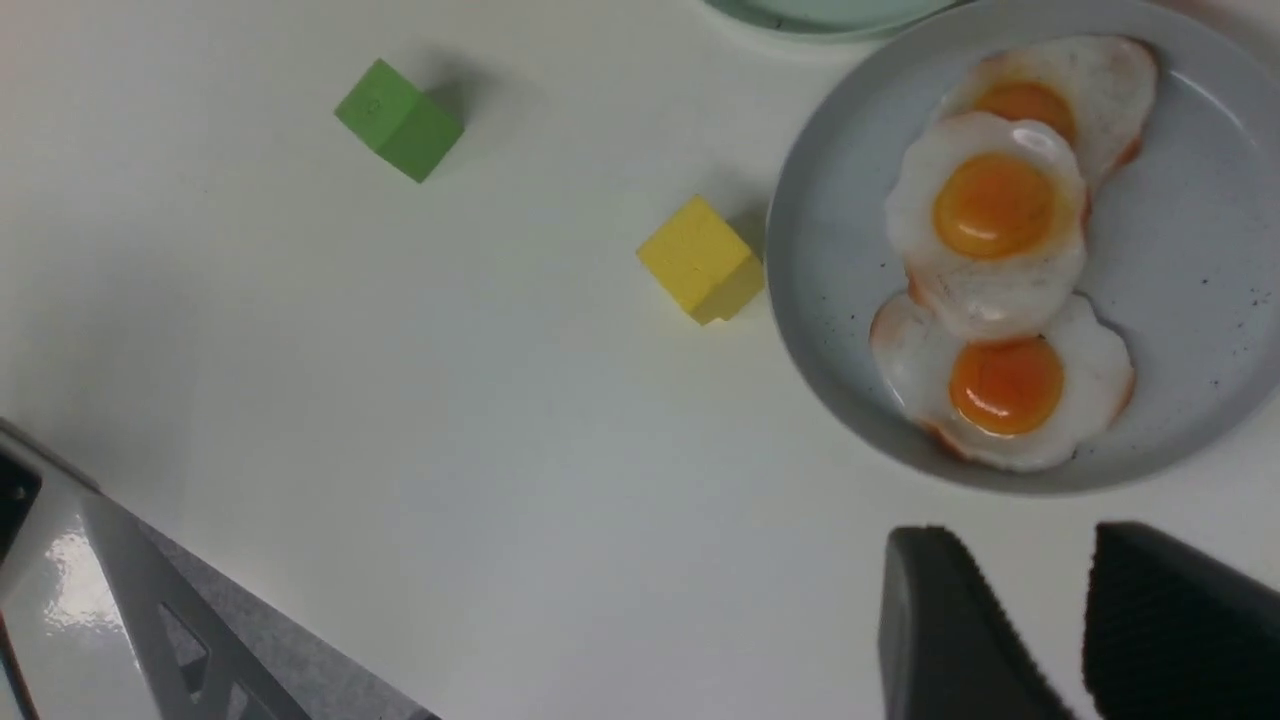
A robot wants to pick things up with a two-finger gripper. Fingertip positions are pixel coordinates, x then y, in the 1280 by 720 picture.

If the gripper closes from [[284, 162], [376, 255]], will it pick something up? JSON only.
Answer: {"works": false, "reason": "misses"}

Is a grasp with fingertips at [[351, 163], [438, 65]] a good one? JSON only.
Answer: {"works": true}

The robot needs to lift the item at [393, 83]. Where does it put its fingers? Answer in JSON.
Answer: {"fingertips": [[381, 183], [451, 88]]}

